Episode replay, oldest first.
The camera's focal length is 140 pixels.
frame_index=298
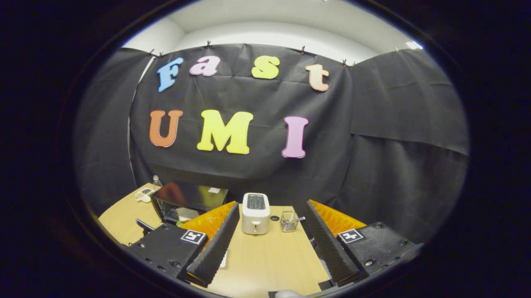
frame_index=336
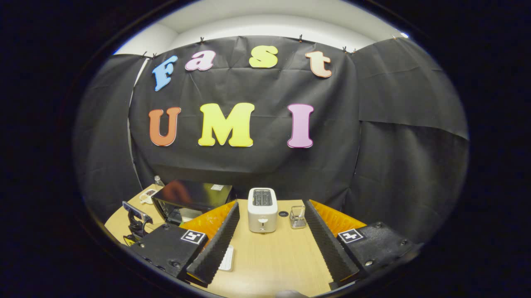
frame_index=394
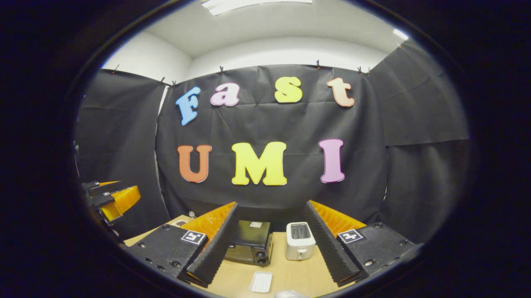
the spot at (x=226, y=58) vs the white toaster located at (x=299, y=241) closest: white toaster located at (x=299, y=241)
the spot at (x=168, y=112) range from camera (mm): 852
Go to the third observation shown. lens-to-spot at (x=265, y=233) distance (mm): 485
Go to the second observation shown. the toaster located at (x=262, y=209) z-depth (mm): 468
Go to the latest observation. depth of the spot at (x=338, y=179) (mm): 730
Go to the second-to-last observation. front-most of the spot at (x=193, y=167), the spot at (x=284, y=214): spot at (x=284, y=214)
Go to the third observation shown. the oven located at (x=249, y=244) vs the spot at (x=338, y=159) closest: oven located at (x=249, y=244)
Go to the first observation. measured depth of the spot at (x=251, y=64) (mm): 759
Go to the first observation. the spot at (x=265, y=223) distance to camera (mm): 512
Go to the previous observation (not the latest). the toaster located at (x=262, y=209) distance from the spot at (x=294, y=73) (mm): 878
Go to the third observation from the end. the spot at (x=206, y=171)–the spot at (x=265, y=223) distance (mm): 545
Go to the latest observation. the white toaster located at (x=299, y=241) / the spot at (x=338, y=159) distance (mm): 569
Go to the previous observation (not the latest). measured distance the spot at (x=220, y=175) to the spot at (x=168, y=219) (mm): 465
